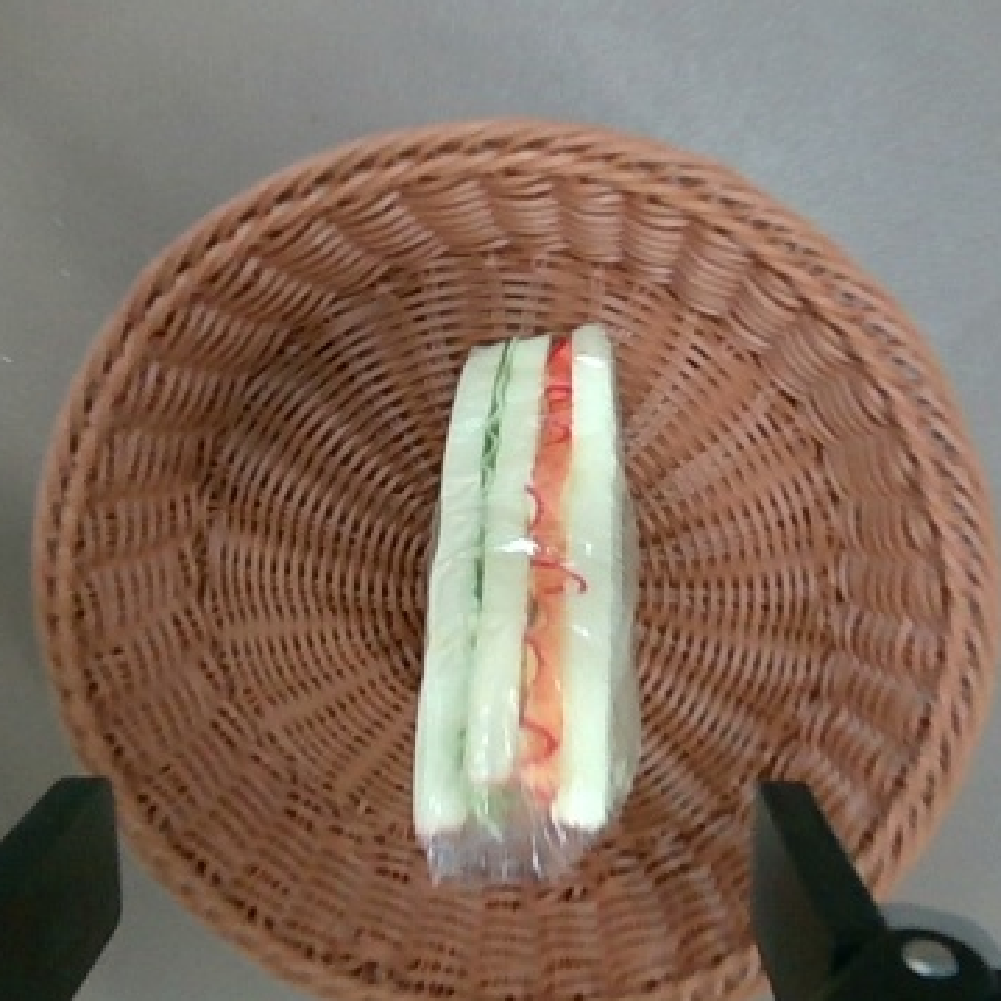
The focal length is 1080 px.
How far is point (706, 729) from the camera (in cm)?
36.9
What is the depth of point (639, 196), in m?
0.302
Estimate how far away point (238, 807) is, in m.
0.371
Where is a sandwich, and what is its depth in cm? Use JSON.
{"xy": [522, 606], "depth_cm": 28.1}
